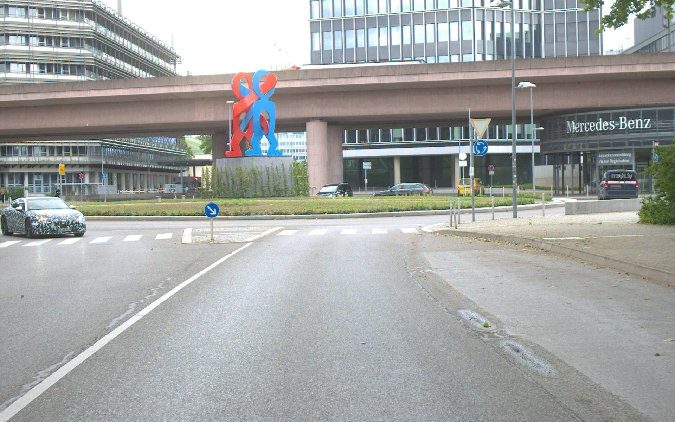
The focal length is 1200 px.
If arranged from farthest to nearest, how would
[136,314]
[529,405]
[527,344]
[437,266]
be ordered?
[437,266], [136,314], [527,344], [529,405]

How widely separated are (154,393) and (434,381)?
223cm

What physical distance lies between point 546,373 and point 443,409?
215 centimetres

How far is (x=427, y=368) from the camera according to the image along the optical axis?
1036 cm

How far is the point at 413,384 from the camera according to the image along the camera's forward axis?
372 inches

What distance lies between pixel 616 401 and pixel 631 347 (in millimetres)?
2756

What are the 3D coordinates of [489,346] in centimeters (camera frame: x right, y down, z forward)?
(151, 136, 1179)

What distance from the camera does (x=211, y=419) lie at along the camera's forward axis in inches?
317

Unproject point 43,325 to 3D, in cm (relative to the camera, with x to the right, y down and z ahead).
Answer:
(-331, 134, 1365)

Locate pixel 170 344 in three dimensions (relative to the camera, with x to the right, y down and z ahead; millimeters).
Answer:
(-1617, 1337, 11804)

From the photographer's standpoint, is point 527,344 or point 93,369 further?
point 527,344

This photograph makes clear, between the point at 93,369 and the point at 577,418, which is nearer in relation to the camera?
the point at 577,418

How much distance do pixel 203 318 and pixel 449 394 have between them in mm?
5605

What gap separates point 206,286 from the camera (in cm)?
1855

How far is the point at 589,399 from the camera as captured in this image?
8965 mm

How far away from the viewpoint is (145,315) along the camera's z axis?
14.5 meters

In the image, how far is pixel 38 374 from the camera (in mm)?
9875

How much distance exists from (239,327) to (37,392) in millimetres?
4482

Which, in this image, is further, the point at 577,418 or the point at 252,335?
the point at 252,335

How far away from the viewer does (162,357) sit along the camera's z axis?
1090cm

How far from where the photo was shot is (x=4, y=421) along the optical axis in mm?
7964

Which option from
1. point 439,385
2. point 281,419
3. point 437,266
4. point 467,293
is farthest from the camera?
point 437,266

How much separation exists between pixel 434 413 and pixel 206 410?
157cm
